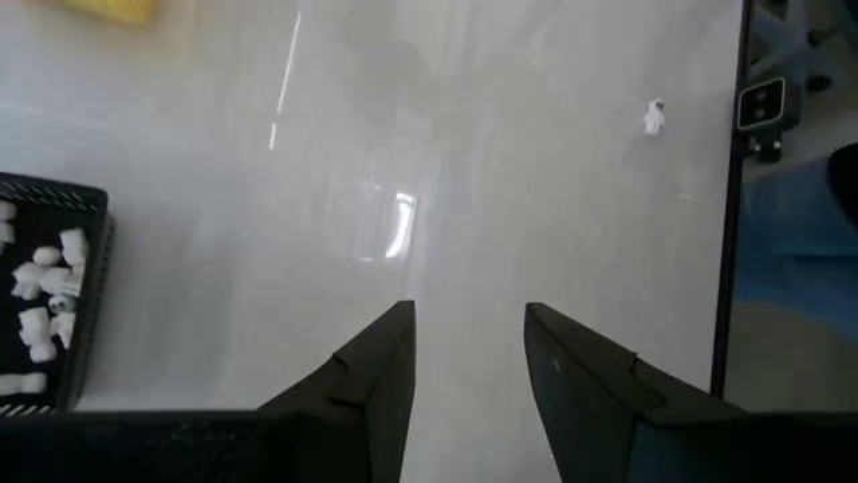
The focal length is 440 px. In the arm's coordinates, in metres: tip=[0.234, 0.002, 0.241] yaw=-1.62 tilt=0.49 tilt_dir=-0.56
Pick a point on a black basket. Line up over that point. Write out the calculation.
Black basket: pixel (58, 205)
Spot straight below the gripper: (369, 292)
Gap right in the picture: about -0.208 m
Gap up in the picture: about 0.061 m
Picture right, in the arm's axes = (cos(yaw), sin(yaw)) = (cos(-1.62), sin(-1.62)) = (-0.049, -0.999)
Picture up, in the arm's axes = (-sin(yaw), cos(yaw)) = (0.999, -0.049)
Move = gap right * picture right + gap up * picture up = -0.208 * (-0.049, -0.999) + 0.061 * (0.999, -0.049) = (0.071, 0.205) m
Target = tip + move = (0.234, 0.002) + (0.071, 0.205) = (0.305, 0.207) m
Length of the move = sqrt(0.071^2 + 0.205^2) = 0.217 m
Lined up before moving (within 0.02 m)? 0.217 >= 0.02, so no
